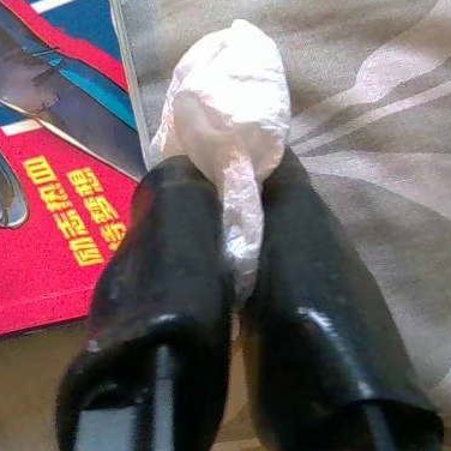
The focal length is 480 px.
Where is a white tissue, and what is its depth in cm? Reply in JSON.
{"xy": [226, 118], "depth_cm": 9.0}
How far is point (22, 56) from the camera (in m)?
0.105
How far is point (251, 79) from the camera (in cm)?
9.5
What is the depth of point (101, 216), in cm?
10.1
